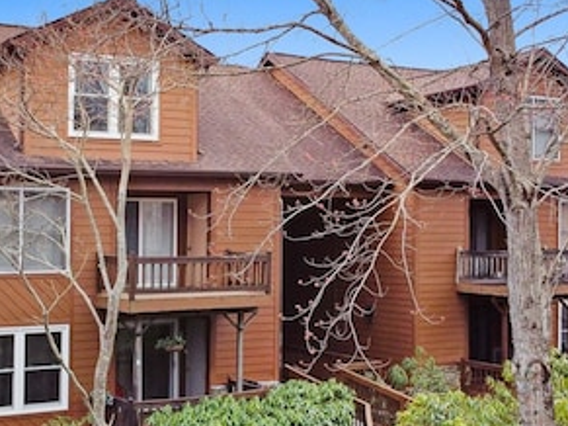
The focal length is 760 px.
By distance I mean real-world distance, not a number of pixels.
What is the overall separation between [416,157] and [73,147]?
9353 millimetres

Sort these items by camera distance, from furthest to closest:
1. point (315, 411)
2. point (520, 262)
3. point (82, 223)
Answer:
point (82, 223) > point (315, 411) > point (520, 262)

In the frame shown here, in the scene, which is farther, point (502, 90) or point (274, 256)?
point (274, 256)

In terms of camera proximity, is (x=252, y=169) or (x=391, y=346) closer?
(x=252, y=169)

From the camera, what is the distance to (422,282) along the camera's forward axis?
57.8 feet

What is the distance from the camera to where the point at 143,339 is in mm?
14198

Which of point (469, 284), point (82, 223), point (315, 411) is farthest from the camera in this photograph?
point (469, 284)

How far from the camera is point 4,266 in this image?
12.8 meters

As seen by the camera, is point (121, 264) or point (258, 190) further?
point (258, 190)

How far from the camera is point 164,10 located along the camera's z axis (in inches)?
239

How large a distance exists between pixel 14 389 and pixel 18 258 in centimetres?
232

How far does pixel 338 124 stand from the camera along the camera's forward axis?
61.9 feet

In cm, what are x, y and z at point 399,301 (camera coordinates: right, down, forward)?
(270, 211, 1804)

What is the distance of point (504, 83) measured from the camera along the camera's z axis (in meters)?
5.83

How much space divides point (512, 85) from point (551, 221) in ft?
43.9

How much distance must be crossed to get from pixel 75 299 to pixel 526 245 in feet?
31.8

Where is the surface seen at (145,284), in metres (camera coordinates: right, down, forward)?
(-2.45, 1.26, 13.16)

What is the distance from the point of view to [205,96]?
57.8 ft

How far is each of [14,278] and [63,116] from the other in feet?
9.79

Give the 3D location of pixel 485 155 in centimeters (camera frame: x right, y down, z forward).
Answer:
(138, -39, 539)

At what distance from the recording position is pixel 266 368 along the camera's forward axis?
1528cm

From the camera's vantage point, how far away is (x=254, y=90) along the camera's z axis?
780 inches

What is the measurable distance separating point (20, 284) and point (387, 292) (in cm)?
900
